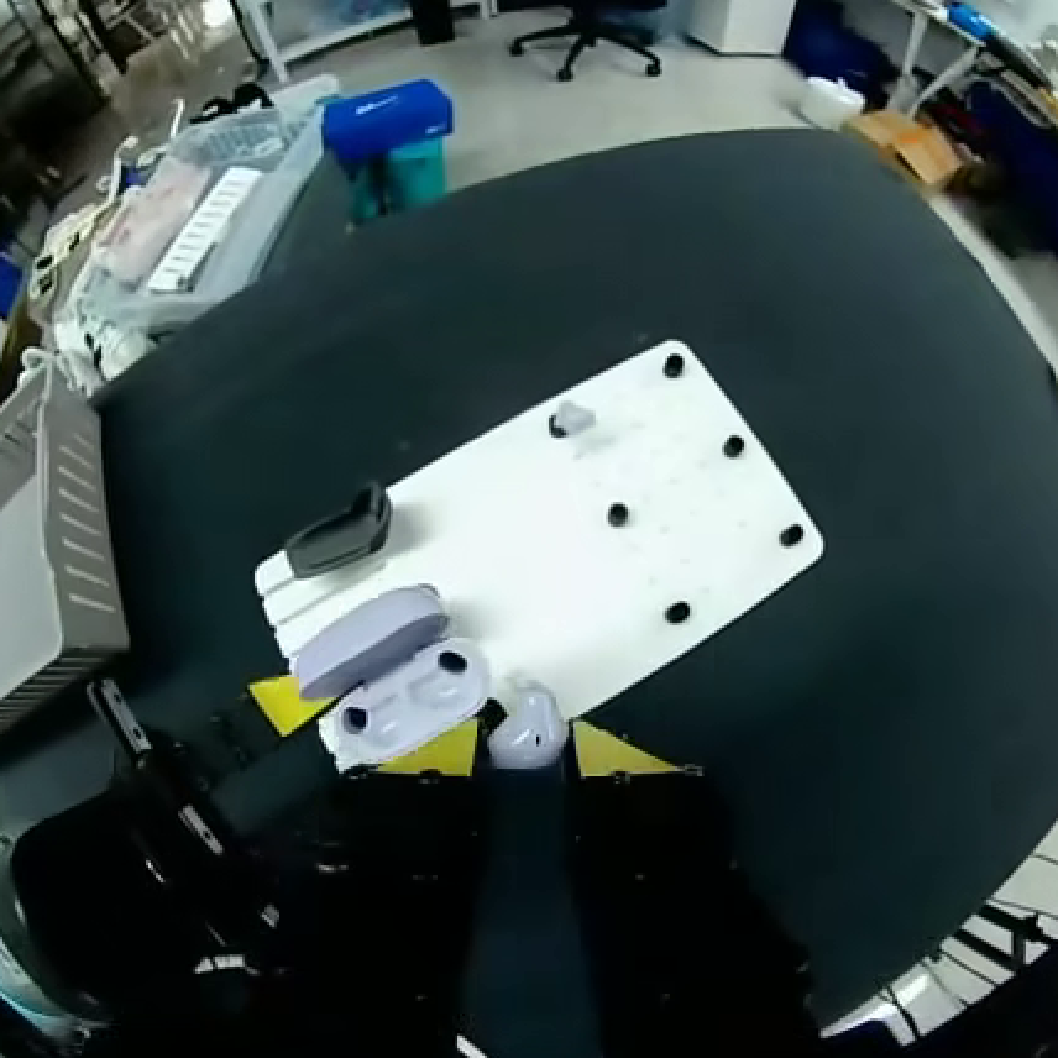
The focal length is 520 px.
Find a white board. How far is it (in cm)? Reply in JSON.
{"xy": [562, 596], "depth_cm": 26.8}
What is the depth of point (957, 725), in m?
0.238
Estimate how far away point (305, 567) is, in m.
0.254
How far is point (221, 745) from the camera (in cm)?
13.8
